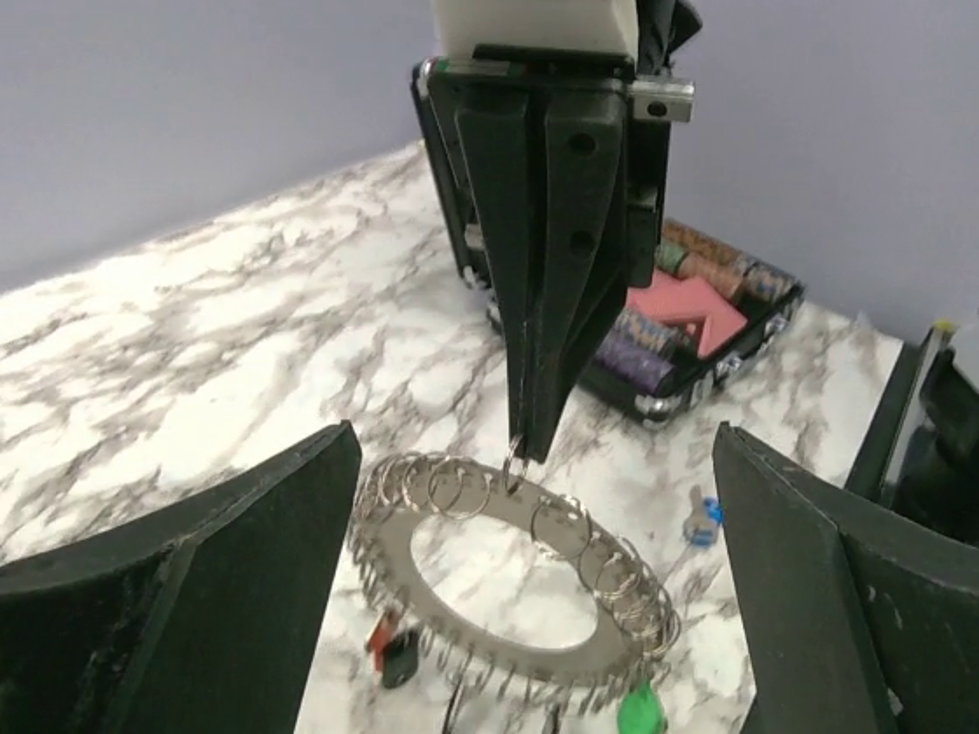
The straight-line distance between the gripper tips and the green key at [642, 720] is 29 cm.
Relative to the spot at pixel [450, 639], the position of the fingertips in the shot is higher.
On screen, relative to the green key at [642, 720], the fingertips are higher.
